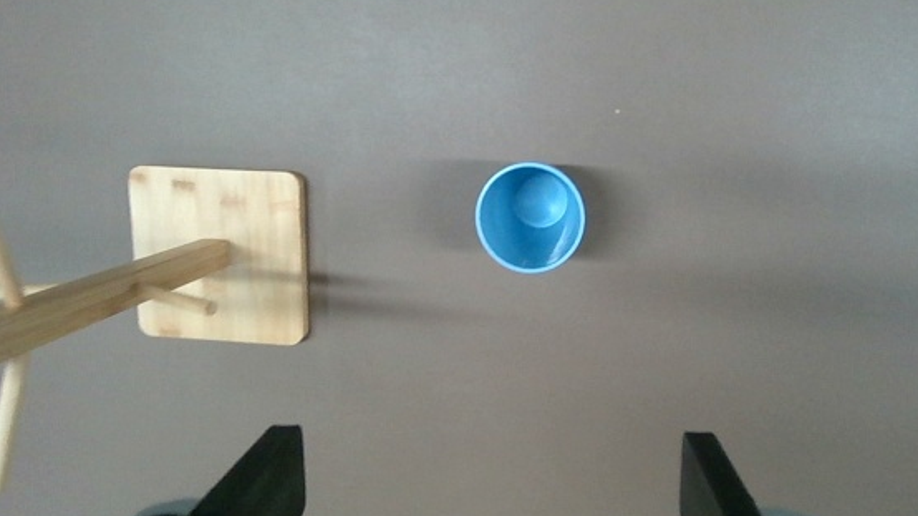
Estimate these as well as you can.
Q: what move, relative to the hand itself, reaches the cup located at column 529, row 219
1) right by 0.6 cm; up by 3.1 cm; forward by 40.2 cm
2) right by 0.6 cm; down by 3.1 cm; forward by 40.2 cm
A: 1)
